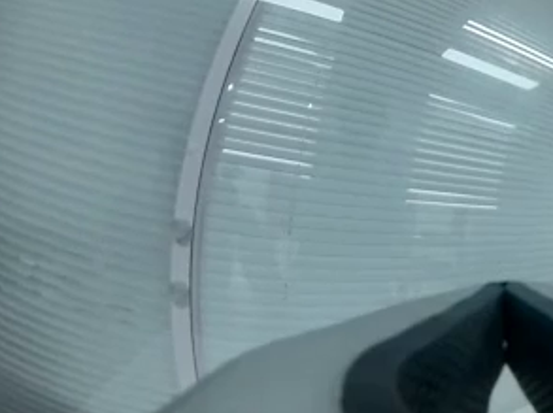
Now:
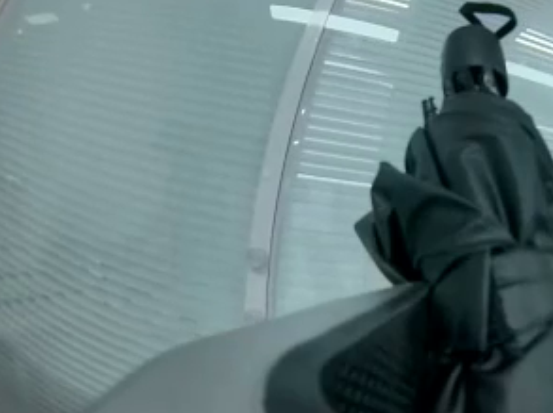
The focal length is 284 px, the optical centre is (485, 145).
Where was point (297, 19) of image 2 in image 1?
out of view
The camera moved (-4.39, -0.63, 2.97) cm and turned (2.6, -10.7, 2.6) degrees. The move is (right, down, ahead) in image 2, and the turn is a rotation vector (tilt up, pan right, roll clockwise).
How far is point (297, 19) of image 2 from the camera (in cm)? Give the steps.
Same point in image 1: out of view, so can't triangulate
Depth by eye: about 43.8 cm
